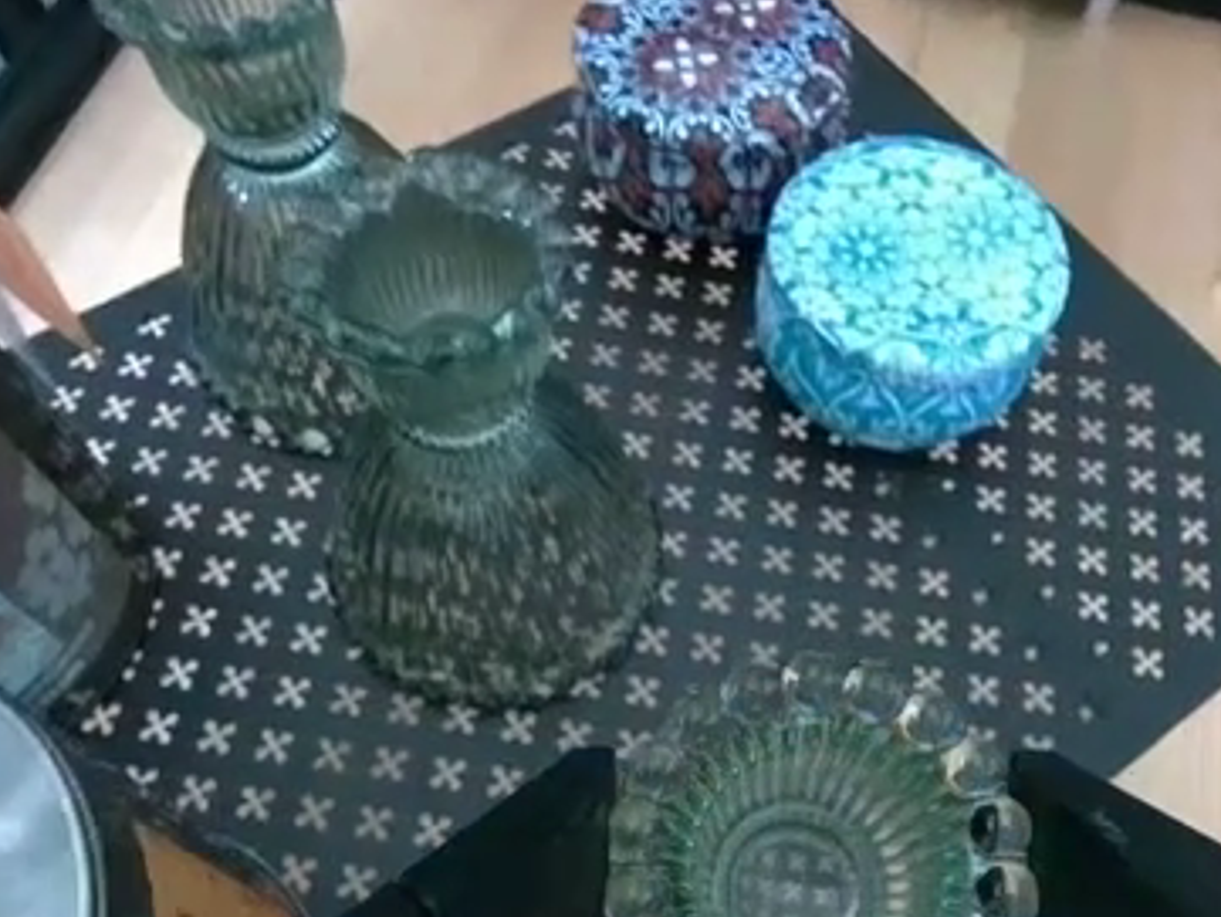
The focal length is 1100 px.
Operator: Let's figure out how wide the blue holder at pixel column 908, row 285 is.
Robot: Close to 6.0 cm.
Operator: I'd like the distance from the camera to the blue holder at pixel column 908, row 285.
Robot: Maybe 21.6 cm.
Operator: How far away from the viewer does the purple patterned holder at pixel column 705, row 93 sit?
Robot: Roughly 23.1 cm from the viewpoint.
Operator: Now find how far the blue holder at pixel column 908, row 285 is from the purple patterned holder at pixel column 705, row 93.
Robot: Roughly 6.2 cm.
